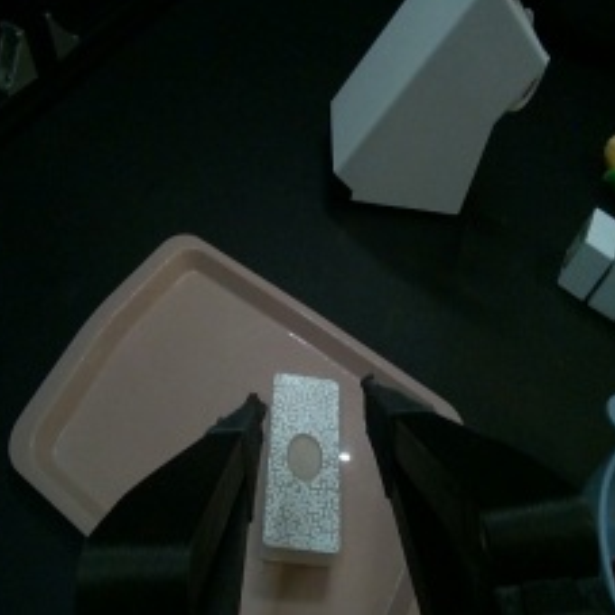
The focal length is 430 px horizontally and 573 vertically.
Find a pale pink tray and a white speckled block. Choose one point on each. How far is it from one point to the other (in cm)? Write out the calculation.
Pale pink tray: pixel (153, 375), depth ~ 24.8 cm
White speckled block: pixel (307, 489), depth ~ 20.5 cm
Offset across the image ~ 9.8 cm
Depth offset = 24.8 - 20.5 = 4.3 cm
Distance = sqrt(offset across the image**2 + depth offset**2) = sqrt(9.8**2 + 4.3**2) = 10.7 cm
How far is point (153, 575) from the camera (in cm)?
6.9
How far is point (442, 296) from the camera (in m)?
0.302
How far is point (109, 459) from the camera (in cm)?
22.4
